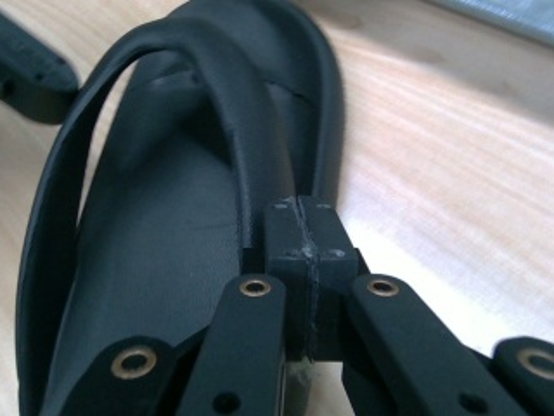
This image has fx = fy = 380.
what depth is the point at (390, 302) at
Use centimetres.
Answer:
6.8 cm
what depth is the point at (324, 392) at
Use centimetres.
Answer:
13.0 cm
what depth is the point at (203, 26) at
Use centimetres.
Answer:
12.7 cm
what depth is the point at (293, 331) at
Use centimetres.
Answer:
7.9 cm
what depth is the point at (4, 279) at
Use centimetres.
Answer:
18.0 cm
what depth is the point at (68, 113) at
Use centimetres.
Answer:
12.5 cm
